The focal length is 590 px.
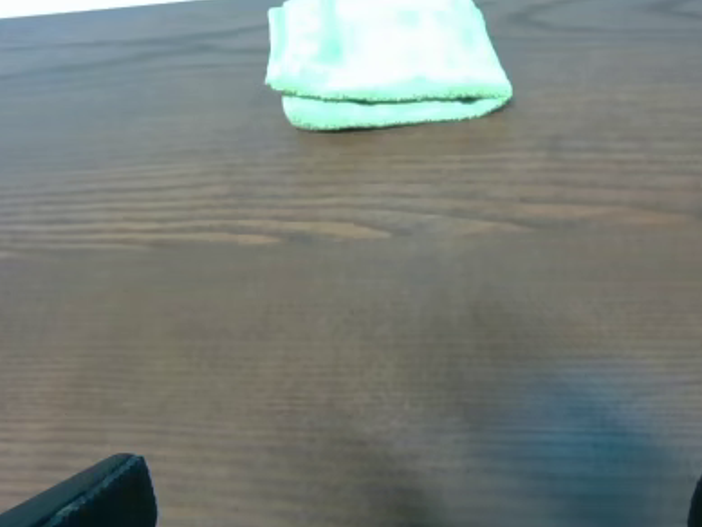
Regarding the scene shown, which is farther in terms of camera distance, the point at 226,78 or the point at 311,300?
the point at 226,78

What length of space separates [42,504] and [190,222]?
0.29 m

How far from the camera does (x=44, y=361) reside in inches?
11.76

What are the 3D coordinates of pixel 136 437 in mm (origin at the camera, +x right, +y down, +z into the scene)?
(-90, 74, 258)

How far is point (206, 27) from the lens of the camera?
54.9cm

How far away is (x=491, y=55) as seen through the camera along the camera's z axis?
38.5 centimetres

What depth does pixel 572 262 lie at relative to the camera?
0.916ft

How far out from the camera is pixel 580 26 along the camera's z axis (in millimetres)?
446

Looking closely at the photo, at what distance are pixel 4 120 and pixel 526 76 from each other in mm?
396

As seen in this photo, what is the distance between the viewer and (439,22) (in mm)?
397

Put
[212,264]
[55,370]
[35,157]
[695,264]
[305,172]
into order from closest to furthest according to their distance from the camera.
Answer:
[695,264]
[55,370]
[212,264]
[305,172]
[35,157]

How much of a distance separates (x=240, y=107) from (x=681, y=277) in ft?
1.04

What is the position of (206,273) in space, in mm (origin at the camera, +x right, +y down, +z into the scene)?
(-75, 5, 321)

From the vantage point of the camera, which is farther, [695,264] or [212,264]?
[212,264]

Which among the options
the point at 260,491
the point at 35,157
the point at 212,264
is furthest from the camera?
the point at 35,157

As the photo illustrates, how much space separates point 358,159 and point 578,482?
0.760ft

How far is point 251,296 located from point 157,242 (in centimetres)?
7.8

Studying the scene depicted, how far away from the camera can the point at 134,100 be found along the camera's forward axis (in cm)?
47.3

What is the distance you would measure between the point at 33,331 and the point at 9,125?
0.770 feet

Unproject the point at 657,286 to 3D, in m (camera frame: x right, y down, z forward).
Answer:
(0.144, 0.010, 0.260)

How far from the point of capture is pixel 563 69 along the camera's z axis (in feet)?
1.33

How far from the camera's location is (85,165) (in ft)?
1.37

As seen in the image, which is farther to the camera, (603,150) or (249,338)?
(603,150)
